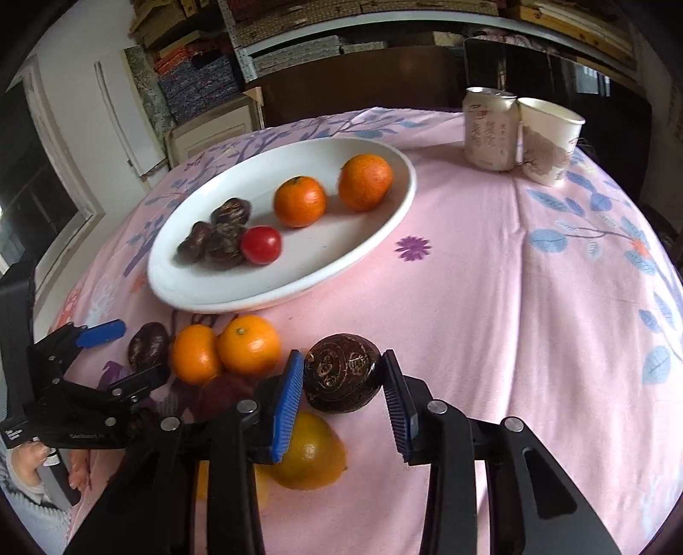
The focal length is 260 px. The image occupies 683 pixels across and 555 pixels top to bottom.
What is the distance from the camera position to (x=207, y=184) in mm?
279

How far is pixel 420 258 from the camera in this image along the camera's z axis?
0.178m

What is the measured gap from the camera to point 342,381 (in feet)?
0.360

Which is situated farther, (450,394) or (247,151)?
(247,151)

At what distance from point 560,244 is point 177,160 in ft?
5.319

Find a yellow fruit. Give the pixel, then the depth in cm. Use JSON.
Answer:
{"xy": [307, 457], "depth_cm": 9.0}

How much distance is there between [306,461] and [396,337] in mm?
84

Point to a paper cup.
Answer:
(551, 141)

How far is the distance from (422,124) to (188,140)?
1.295 meters

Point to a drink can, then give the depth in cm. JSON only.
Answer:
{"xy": [491, 128], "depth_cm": 19.8}

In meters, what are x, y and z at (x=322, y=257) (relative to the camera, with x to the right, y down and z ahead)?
(-0.015, -0.024, 0.187)

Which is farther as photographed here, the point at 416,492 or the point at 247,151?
the point at 247,151

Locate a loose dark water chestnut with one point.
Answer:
(342,378)

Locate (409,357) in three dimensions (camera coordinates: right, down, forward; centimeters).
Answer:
(3.6, 3.6, 13.6)

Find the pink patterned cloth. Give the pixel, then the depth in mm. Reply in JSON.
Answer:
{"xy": [534, 320], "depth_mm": 127}

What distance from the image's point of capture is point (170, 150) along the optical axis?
1.088 meters

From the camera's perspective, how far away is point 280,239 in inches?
7.34

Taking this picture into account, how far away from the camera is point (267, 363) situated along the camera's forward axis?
0.132 meters

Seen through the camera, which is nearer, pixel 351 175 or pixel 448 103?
pixel 351 175

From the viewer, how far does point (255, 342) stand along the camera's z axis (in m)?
0.129

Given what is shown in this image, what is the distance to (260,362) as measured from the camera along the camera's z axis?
0.130 meters

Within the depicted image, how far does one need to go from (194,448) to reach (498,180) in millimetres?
307

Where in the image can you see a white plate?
(342,256)
